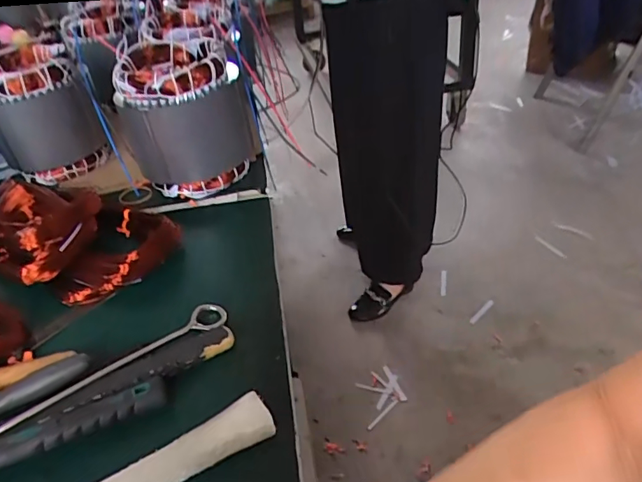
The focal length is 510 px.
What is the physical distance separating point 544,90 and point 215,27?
2374mm

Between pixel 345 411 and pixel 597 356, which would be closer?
pixel 345 411

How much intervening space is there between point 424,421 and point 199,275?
825mm

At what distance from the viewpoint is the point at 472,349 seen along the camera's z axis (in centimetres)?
138.2

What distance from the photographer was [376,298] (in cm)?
143.7

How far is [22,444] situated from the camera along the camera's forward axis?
37.0cm

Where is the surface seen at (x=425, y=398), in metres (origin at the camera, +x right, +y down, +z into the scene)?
(0.253, 0.382, 1.249)

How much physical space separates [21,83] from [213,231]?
0.311 metres

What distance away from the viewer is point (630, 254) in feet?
5.511

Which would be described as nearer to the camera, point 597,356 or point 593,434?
point 593,434

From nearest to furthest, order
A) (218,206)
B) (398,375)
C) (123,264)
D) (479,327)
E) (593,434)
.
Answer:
(593,434), (123,264), (218,206), (398,375), (479,327)

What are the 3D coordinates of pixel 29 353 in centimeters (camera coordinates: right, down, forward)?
(-27.8, 10.7, 46.3)

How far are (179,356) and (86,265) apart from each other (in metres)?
0.176

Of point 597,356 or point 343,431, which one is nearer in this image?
point 343,431

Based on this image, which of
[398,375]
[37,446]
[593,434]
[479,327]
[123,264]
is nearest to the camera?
[593,434]

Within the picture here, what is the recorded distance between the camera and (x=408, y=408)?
4.032 ft

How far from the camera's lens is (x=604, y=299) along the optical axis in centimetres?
155.3

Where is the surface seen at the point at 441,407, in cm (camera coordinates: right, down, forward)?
(28.5, 39.7, 123.1)

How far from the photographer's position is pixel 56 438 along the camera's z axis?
37.6cm

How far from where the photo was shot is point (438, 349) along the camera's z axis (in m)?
1.363

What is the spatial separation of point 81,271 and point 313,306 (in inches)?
42.61

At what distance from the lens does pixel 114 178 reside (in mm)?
754

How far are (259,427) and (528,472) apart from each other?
0.182 meters
